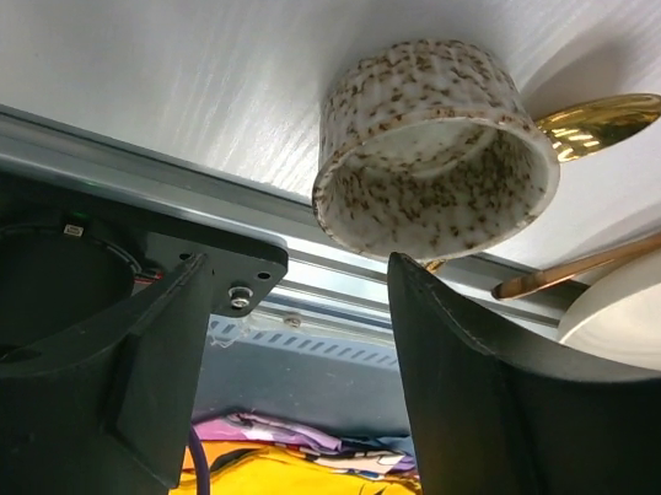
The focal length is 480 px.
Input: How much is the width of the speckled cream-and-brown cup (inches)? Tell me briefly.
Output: Somewhere near 2.5 inches.
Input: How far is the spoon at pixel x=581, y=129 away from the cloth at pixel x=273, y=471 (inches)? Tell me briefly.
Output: It comes to 20.9 inches.
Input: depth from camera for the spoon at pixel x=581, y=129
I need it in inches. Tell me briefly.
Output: 6.2 inches from the camera.
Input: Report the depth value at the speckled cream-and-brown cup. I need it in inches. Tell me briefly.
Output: 7.2 inches or so.
